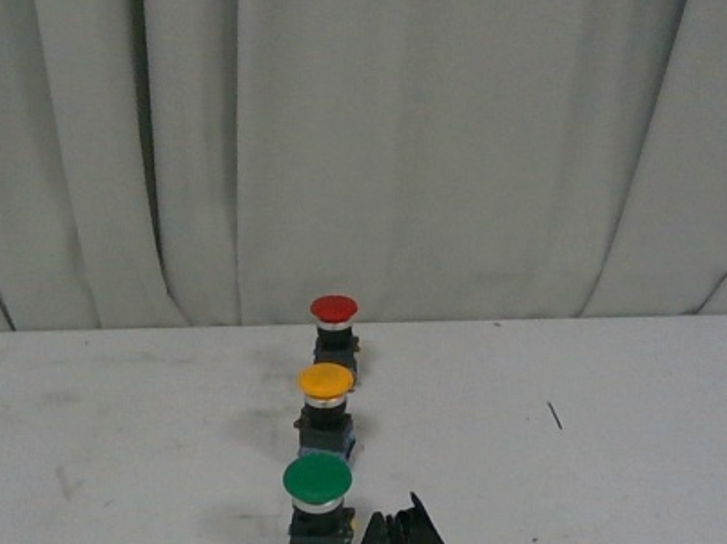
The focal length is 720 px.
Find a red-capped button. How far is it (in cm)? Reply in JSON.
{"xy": [332, 309], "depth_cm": 57.6}
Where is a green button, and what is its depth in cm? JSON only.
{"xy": [316, 477], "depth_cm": 39.5}
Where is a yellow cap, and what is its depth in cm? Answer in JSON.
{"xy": [325, 381], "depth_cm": 48.0}
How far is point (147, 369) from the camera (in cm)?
64.8
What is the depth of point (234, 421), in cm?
57.4
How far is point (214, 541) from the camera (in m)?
0.461
